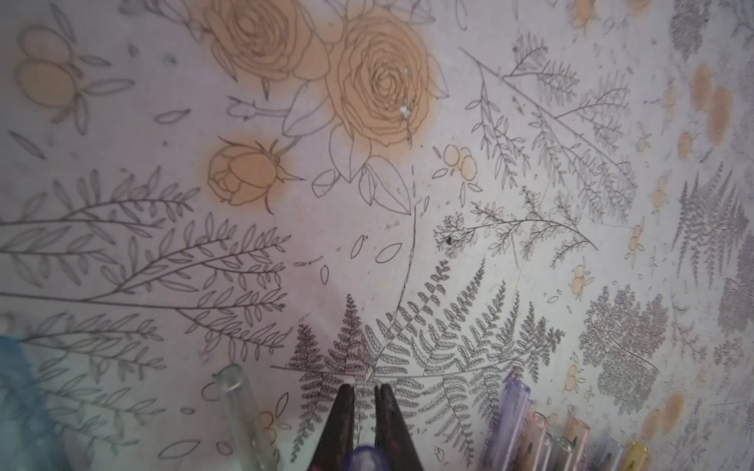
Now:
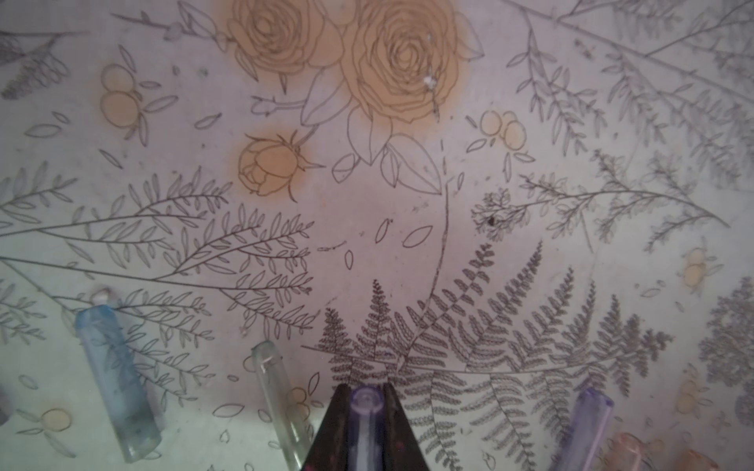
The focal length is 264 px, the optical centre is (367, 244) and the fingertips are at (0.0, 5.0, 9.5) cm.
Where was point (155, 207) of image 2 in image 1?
[93, 211]
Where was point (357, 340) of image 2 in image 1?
[329, 356]
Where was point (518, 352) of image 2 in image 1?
[464, 354]
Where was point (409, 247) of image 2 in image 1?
[381, 263]
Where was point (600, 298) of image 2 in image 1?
[522, 305]
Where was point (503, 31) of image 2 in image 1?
[463, 78]
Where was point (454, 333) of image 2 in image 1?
[416, 341]
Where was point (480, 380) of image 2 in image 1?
[435, 382]
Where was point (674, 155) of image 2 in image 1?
[569, 195]
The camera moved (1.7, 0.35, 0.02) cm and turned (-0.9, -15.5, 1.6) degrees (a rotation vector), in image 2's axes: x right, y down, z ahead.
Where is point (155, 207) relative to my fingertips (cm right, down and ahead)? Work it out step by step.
Match in image 1: (93, 211)
Lens distortion: small
Without the rotation = (93, 211) rotated by (0.9, 15.5, -1.6) degrees = (210, 219)
Disparity in x = 210 - 155 = 55 px
Pixels from centre = 210 - 367 = -157 px
Depth = (focal length × move right - pixels from centre × move ahead) / disparity = (264 × 1.7 - (-157) × 0.02) / 55 = (448.8 - (-3.14)) / 55 = 451.94 / 55 = 8.2 cm
Right of the camera = (x - centre x) × depth / focal length = (155 - 367) × 8.2 / 264 = -6.6 cm
Down from the camera = (y - centre y) × depth / focal length = (207 - 244) × 8.2 / 264 = -1.1 cm
From the fingertips = (right, down, depth) - fingertips = (-6.6, -1.1, 8.2) - (0.0, 5.0, 9.5) = (-6.6, -6.1, -1.3) cm
Between the fingers? no
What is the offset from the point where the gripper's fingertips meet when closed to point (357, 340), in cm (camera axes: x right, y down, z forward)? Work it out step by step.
Match in image 1: (329, 356)
Lens distortion: small
Without the rotation = (329, 356) rotated by (0.9, 15.5, -1.6) degrees = (404, 351)
Disparity in x = 404 - 357 = 47 px
Pixels from centre = 404 - 367 = 37 px
Depth = (focal length × move right - pixels from centre × move ahead) / disparity = (264 × 1.7 - 37 × 0.02) / 47 = (448.8 - 0.74) / 47 = 448.06 / 47 = 9.5 cm
Right of the camera ≈ -0.4 cm
Down from the camera ≈ 3.3 cm
From the fingertips = (right, down, depth) - fingertips = (-0.4, 3.3, 9.5) - (0.0, 5.0, 9.5) = (-0.4, -1.7, 0.0) cm
Between the fingers? maybe
